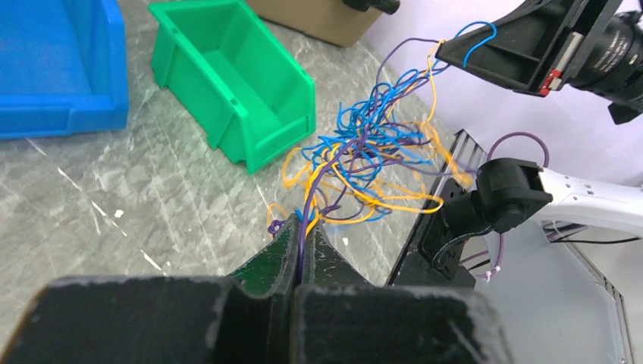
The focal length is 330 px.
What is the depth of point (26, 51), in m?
0.301
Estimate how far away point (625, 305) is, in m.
0.781
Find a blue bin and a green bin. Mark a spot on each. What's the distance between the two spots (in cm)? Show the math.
Blue bin: at (63, 70), depth ~ 31.1 cm
Green bin: at (224, 64), depth ~ 42.8 cm
Gap across the image ~ 13.0 cm
Depth gap = 42.8 - 31.1 = 11.7 cm
Straight-line distance = sqrt(gap across the image**2 + depth gap**2) = sqrt(13.0**2 + 11.7**2) = 17.5 cm
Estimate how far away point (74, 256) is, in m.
0.252
